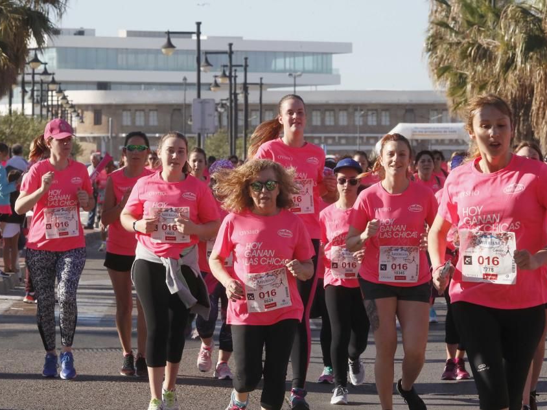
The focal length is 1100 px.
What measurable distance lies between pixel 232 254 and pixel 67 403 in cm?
188

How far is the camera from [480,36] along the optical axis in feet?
102

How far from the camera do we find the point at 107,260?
856 cm

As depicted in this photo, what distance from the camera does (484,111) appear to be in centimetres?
528

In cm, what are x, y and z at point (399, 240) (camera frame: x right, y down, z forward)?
(78, 22, 677)

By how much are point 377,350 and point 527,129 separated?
2255 cm

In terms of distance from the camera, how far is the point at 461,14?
108 feet

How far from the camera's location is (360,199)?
269 inches

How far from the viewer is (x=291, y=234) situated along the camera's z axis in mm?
6255

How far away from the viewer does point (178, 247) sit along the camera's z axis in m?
7.16

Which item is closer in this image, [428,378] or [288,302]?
[288,302]

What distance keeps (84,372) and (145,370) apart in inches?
21.9

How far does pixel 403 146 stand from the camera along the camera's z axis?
22.9 ft

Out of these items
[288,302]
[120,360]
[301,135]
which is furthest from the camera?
[120,360]

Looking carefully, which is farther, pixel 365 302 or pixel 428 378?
pixel 428 378

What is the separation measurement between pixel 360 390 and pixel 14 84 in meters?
21.8

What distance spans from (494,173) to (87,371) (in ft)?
14.8

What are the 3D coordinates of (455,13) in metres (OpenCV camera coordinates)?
(5.61, -5.88, 33.80)

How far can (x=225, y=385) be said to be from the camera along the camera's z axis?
27.0 ft

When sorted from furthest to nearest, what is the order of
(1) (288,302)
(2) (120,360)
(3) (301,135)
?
(2) (120,360)
(3) (301,135)
(1) (288,302)

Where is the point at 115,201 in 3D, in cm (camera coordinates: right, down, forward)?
(-123, -3, 852)

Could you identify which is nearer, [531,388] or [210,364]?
[531,388]

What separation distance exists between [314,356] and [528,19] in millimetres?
18723
